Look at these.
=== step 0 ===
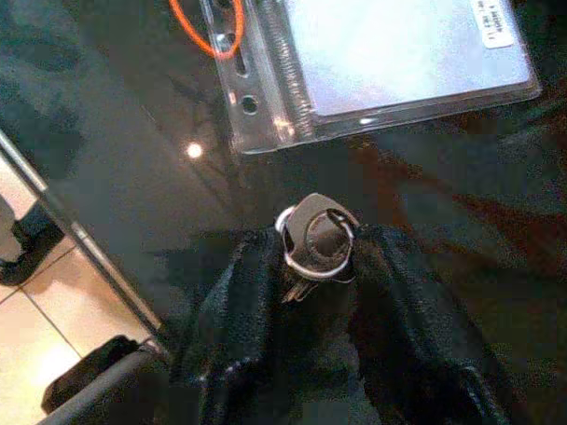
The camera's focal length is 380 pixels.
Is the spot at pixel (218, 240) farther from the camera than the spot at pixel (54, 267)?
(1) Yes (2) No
2
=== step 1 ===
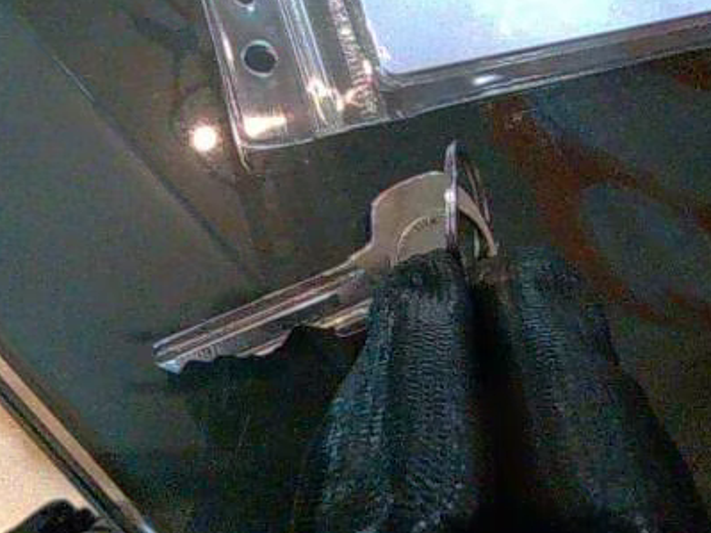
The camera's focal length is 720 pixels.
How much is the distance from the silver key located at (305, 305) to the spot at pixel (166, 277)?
2.2 centimetres
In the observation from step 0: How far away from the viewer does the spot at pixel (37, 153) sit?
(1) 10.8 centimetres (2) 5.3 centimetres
1
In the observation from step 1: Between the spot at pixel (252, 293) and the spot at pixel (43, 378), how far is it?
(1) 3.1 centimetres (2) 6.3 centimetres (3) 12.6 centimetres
1
